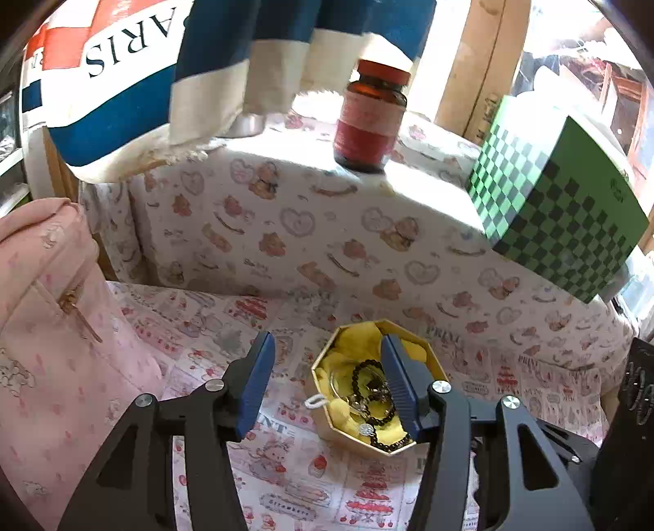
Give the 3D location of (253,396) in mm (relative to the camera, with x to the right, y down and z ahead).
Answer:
(-26, 45, 81)

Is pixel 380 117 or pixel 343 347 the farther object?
pixel 343 347

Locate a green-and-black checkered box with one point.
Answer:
[560,217]

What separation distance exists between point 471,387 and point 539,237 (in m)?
0.18

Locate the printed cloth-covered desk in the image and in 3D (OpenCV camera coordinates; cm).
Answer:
(286, 470), at (-3.0, 15.2, 14.7)

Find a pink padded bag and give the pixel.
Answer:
[53,327]

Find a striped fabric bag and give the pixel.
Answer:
(164, 74)

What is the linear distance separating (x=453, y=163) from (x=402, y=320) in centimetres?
20.0

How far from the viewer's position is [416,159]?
0.26m

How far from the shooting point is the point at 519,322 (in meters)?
0.24

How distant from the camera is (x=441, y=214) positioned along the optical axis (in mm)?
195

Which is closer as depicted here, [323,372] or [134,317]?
[323,372]

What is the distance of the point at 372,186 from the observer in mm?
199

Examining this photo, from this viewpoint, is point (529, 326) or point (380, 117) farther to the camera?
point (529, 326)

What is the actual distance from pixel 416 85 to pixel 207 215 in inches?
12.31

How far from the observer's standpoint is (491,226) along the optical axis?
0.601ft

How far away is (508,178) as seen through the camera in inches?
6.48

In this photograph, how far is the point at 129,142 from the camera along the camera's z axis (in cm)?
18.4

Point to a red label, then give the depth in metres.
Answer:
(370, 119), 0.175 metres

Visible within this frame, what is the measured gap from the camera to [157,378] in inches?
6.79

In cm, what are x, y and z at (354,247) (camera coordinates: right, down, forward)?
(2.8, -2.5, 24.1)

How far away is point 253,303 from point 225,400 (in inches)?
8.74

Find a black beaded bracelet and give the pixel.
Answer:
(378,415)
